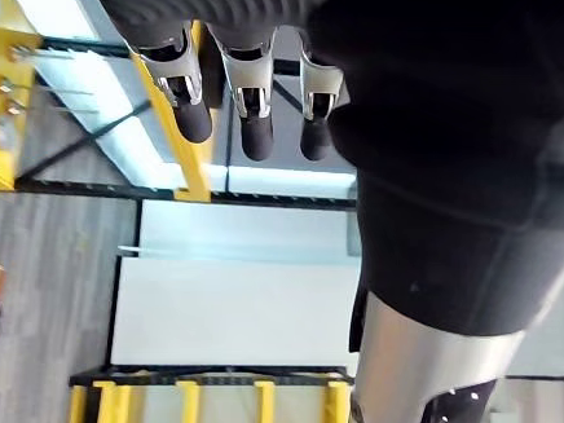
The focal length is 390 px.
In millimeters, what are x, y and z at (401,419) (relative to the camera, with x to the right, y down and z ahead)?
(27, 47, 85)

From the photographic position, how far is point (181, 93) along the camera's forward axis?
15.8 centimetres

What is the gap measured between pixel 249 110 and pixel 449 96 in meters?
0.119

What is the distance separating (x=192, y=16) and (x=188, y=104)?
0.249ft

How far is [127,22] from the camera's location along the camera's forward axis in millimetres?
97

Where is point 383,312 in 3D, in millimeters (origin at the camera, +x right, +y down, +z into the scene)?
(21, 21, 79)

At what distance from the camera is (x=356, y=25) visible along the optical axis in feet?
0.200

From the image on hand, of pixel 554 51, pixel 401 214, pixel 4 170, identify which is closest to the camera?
pixel 554 51

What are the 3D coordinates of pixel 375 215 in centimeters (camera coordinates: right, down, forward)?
(1.8, 0.1, 7.4)

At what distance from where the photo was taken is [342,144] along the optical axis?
0.236 feet

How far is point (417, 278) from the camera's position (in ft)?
0.228

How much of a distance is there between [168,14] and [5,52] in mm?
1127

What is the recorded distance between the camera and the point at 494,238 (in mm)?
58

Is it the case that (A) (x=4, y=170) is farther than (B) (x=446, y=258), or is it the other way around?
(A) (x=4, y=170)

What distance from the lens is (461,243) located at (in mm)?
61

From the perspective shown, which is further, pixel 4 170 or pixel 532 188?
pixel 4 170

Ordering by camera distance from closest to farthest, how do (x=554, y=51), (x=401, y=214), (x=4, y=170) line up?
(x=554, y=51) < (x=401, y=214) < (x=4, y=170)

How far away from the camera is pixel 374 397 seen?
0.088 metres

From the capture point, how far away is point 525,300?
67mm

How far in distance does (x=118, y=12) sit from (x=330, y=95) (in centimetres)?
7.8

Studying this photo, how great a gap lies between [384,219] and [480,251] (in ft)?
0.058

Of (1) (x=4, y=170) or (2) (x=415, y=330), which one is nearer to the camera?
(2) (x=415, y=330)

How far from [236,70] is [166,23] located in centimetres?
4.5
